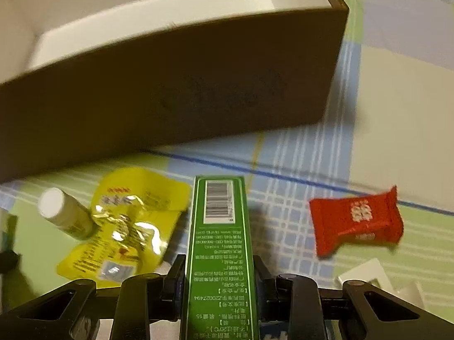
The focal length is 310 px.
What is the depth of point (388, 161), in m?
0.228
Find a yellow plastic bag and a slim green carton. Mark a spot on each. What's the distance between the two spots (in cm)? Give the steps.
Yellow plastic bag: at (137, 205), depth ≈ 22.4 cm
Slim green carton: at (219, 289), depth ≈ 11.1 cm
Difference in the image plane ≈ 6.6 cm
Depth difference = 22.4 - 11.1 = 11.3 cm
Total distance = √(difference in the image plane² + depth difference²) = √(6.6² + 11.3²) = 13.1 cm
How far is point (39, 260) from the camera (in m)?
0.233
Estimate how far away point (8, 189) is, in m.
0.269
